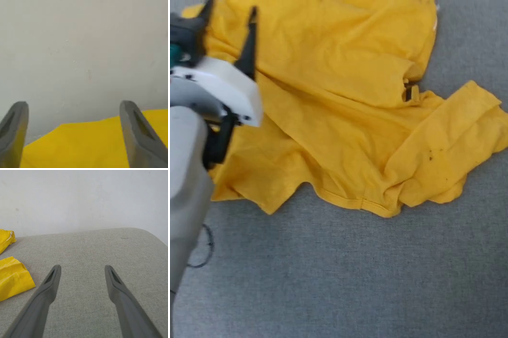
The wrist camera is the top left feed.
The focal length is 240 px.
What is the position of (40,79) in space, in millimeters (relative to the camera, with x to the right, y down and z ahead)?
(-65, -7, 350)

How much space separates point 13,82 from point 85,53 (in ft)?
0.37

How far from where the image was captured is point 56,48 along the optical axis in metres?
0.32

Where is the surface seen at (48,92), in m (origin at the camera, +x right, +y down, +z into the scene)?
(-0.055, 0.013, 0.367)

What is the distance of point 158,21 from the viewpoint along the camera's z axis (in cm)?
32.1

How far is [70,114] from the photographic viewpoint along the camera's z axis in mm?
404

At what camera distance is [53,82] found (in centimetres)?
35.7

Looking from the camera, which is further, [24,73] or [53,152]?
[24,73]

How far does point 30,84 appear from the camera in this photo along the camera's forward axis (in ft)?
1.16

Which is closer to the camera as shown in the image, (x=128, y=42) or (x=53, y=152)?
(x=53, y=152)

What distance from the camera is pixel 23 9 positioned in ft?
0.92

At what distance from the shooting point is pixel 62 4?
0.931 ft

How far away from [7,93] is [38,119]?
73mm

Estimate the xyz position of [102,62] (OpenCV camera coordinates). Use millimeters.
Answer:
(27, -32, 348)

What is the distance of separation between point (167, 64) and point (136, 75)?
0.05 m

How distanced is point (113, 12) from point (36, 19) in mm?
98

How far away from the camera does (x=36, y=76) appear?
345mm

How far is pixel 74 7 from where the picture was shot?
289 mm

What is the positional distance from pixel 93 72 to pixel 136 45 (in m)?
0.07

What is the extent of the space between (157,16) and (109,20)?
6.5cm
